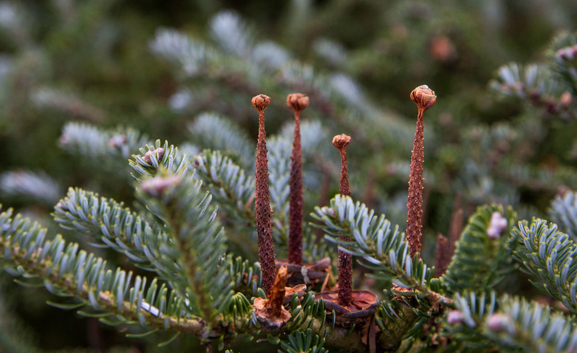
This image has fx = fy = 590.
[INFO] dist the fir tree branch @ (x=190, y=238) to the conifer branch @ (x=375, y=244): 6.2 cm
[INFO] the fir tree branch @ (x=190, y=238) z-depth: 17.4 cm
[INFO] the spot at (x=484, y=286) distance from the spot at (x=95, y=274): 12.8 cm
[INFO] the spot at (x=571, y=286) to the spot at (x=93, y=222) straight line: 16.9 cm
